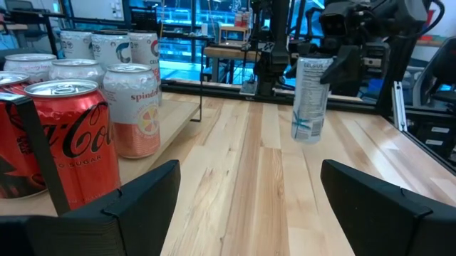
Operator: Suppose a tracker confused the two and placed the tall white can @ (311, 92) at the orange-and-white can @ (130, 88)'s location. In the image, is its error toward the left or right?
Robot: left
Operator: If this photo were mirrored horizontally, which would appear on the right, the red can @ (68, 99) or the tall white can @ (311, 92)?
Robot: the red can
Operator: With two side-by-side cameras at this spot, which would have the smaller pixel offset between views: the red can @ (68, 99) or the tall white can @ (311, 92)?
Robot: the tall white can
